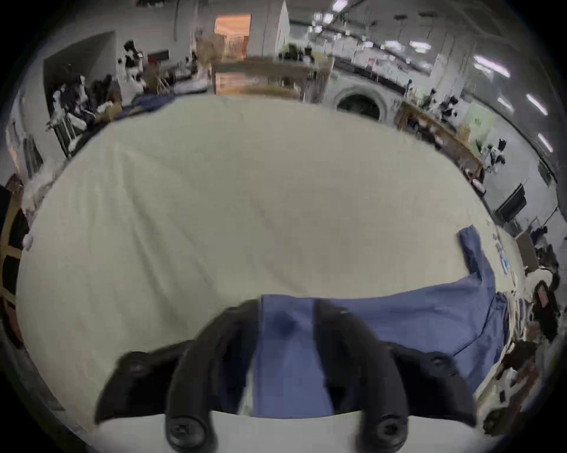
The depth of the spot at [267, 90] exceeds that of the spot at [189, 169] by 888 millimetres.
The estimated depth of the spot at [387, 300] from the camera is 140 millimetres.
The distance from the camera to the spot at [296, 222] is 216 millimetres.
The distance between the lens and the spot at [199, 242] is 178 millimetres.
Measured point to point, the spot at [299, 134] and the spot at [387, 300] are 383 millimetres apart.
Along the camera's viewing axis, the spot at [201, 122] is 352 millimetres out.
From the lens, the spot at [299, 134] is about 368 millimetres away.
